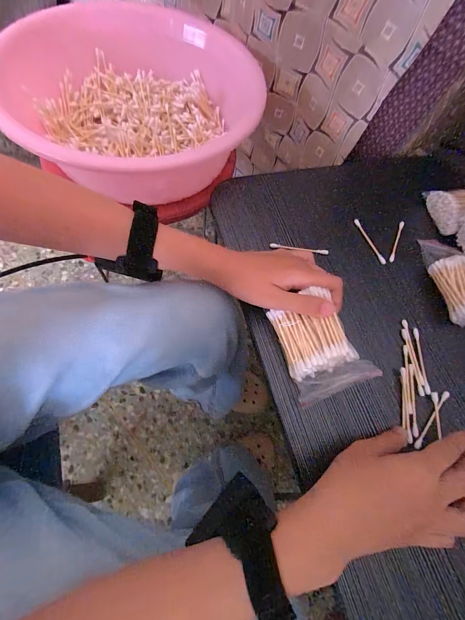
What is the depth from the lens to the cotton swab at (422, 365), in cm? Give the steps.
Edge pixels: (415, 327), (429, 395)
Actual size parallel to the image plane ≈ 7.2 cm
Size in pixels = √((429 - 415)² + (395 - 327)²) = 69 px
Focal length ≈ 280 px
Distance from the camera = focal length · actual size / size in pixels = 280 · 7.2 / 69 = 29.2 cm
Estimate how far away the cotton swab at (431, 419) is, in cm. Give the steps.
Edge pixels: (444, 391), (419, 449)
Actual size parallel to the image plane ≈ 6.0 cm
Size in pixels = √((444 - 419)² + (449 - 391)²) = 63 px
Distance from the camera = focal length · actual size / size in pixels = 280 · 6.0 / 63 = 26.7 cm
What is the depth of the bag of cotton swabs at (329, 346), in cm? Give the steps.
Edge pixels: (299, 291), (340, 391)
Actual size parallel to the image plane ≈ 10.1 cm
Size in pixels = √((340 - 299)² + (391 - 291)²) = 108 px
Distance from the camera = focal length · actual size / size in pixels = 280 · 10.1 / 108 = 26.2 cm
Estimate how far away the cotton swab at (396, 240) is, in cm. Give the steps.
Edge pixels: (402, 220), (390, 263)
Actual size parallel to the image plane ≈ 5.6 cm
Size in pixels = √((402 - 390)² + (263 - 220)²) = 45 px
Distance from the camera = focal length · actual size / size in pixels = 280 · 5.6 / 45 = 34.8 cm
